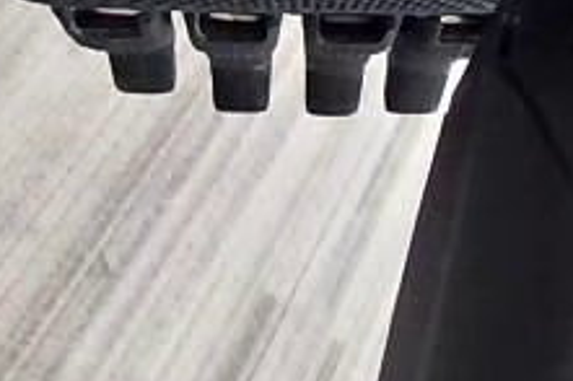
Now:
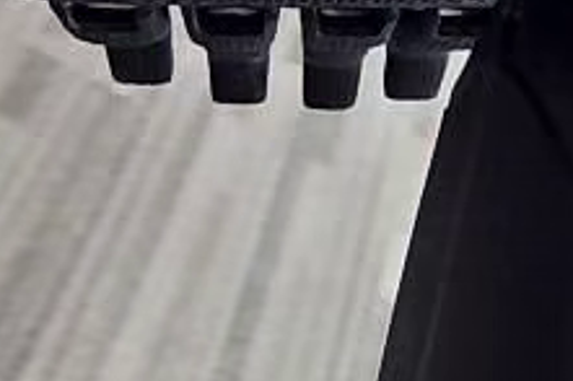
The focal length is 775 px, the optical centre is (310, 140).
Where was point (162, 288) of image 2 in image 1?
[304, 143]
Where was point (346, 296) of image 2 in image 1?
hidden
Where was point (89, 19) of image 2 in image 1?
on the gripper
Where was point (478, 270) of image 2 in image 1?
on the gripper
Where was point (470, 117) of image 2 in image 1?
on the gripper
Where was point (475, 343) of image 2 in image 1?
on the gripper
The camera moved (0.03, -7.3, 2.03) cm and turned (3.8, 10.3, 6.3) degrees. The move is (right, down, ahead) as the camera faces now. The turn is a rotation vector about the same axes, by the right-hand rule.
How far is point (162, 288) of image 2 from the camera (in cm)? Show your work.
Same point in image 1: (304, 143)
Lens distortion: small
Without the rotation = (304, 143) rotated by (-3.8, -10.3, -6.3) degrees = (166, 203)
Parallax in y = 203 - 288 = -85 px
Pixels from centre = 203 - 140 = 63 px
Depth = (focal length * move down - pixels from centre * move ahead) / parallax = (775 * (-7.3) - 63 * 2.03) / (-85) = (-5657.5 - 127.89) / (-85) = -5785.39 / (-85) = 68.1 cm
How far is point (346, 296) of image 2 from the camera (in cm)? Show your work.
Same point in image 1: hidden, so can't triangulate
Depth ~ 78.6 cm
